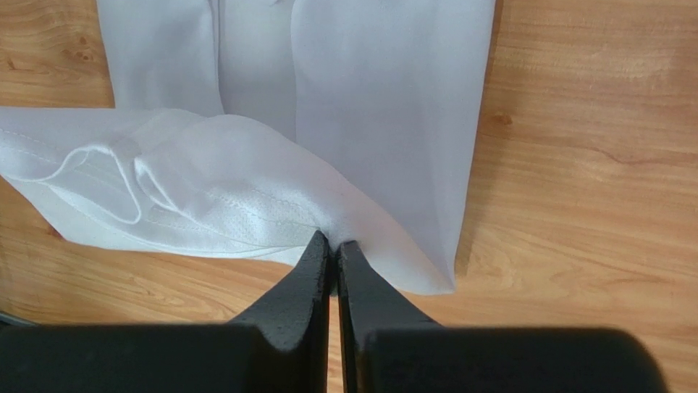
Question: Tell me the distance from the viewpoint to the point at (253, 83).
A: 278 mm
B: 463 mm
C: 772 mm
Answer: A

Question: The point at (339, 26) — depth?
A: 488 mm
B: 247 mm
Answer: B

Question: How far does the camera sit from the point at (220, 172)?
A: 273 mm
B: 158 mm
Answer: B

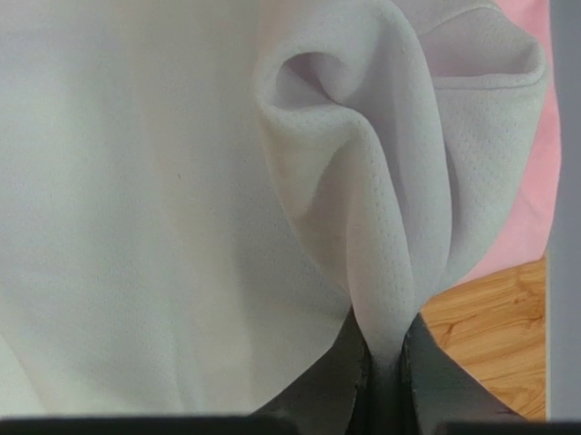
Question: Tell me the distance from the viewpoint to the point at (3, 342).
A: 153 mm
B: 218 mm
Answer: B

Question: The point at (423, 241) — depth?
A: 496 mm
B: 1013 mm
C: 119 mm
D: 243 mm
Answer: C

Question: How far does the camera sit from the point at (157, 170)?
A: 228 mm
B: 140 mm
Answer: A

